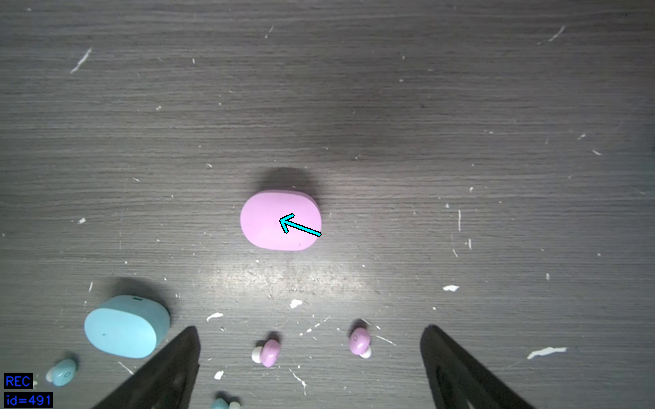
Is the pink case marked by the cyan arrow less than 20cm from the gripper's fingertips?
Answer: yes
